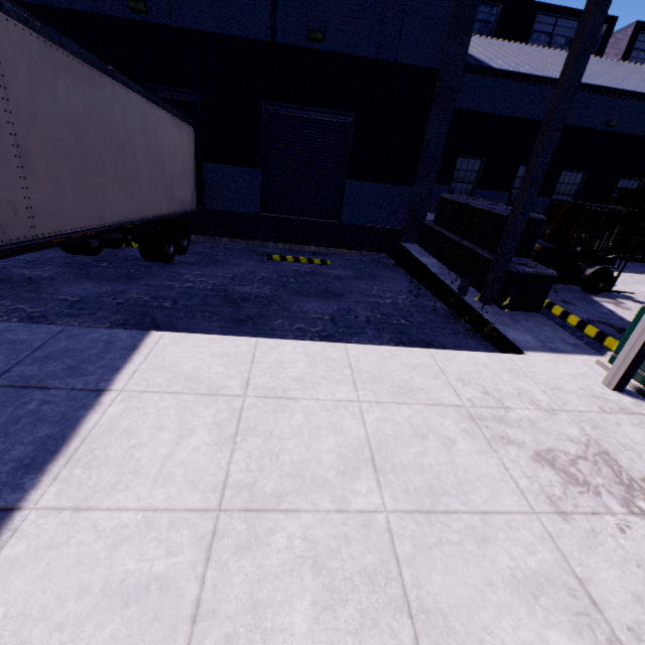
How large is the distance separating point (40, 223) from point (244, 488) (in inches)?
182

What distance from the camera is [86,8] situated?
29.8ft

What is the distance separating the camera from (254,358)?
13.5 feet

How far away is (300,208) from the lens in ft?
39.7

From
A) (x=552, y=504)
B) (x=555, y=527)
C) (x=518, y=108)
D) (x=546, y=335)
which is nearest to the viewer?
(x=555, y=527)

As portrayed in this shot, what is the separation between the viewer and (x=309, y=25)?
31.3 ft

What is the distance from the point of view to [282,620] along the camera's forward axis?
184 cm

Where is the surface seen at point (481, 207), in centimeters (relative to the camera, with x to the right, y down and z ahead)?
(408, -297, 829)

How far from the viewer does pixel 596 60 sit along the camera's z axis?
1437 cm

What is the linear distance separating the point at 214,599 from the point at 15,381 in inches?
119

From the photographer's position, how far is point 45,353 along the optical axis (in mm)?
3729

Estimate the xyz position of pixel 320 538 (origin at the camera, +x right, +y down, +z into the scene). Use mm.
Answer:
(-11, 1513, 2258)

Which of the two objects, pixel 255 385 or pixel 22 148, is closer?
pixel 255 385

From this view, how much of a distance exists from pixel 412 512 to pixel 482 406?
1776 millimetres

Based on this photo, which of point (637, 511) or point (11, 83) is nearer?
point (637, 511)

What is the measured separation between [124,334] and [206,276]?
455 cm

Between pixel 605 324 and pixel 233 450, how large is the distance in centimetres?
811

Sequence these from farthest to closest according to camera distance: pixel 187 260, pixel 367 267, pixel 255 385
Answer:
pixel 367 267
pixel 187 260
pixel 255 385

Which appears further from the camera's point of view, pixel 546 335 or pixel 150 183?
pixel 150 183

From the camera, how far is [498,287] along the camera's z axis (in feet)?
23.8

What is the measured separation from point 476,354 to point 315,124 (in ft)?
31.8

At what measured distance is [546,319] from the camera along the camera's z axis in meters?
7.04

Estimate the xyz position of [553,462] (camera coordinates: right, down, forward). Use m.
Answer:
(2.24, 1.35, 3.12)
